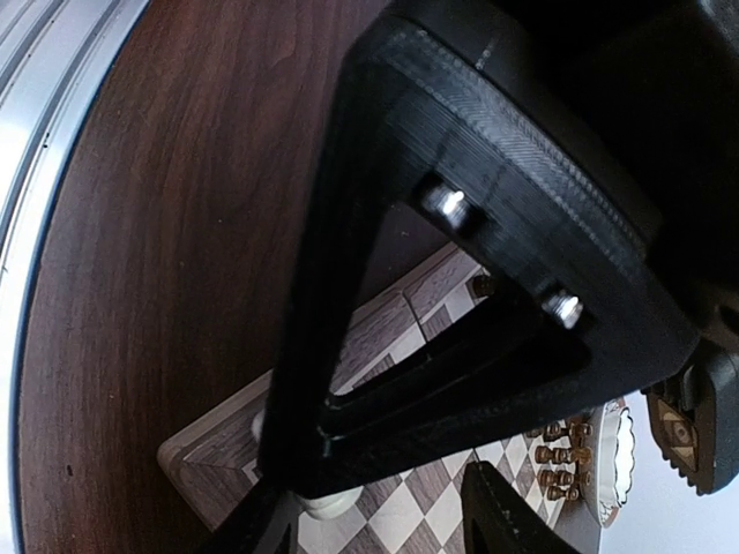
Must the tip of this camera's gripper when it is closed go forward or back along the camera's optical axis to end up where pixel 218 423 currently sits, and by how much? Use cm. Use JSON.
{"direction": "forward", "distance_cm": 3.9}

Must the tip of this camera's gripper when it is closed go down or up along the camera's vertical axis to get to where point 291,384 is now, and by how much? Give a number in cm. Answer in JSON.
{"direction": "up", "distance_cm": 3.7}

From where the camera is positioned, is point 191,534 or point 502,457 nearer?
point 191,534

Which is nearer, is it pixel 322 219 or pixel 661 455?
pixel 322 219

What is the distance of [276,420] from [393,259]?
18.9 cm

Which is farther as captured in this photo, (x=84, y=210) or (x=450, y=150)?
(x=84, y=210)

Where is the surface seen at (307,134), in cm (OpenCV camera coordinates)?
(-4.0, -8.2, 21.9)

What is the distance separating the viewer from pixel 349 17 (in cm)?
27.5

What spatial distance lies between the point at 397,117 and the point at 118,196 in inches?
5.84

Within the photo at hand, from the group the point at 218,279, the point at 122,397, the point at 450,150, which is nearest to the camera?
the point at 450,150

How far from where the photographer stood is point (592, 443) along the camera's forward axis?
15.69 inches

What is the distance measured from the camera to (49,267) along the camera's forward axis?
11.3cm

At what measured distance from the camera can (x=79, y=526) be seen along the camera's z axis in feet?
0.32

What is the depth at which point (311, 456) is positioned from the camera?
6.6 centimetres

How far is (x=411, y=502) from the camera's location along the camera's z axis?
0.596ft

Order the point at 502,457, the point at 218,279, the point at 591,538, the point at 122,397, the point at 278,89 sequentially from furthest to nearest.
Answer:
the point at 591,538
the point at 502,457
the point at 278,89
the point at 218,279
the point at 122,397

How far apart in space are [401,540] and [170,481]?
11.9 centimetres

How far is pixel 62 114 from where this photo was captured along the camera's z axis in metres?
0.12

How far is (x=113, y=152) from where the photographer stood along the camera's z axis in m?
0.14

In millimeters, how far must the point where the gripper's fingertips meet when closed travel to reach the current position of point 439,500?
132

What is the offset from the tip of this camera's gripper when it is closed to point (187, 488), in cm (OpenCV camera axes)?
(-6.7, 2.1, 2.0)

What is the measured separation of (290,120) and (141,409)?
170mm

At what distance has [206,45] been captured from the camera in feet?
0.59

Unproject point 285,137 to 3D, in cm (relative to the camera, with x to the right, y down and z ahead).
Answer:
(-5.0, -7.6, 20.8)

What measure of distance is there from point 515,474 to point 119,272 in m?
0.29

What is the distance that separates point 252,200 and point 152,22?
0.389ft

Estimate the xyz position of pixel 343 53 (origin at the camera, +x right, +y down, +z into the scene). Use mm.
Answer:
(-24, -164, 260)
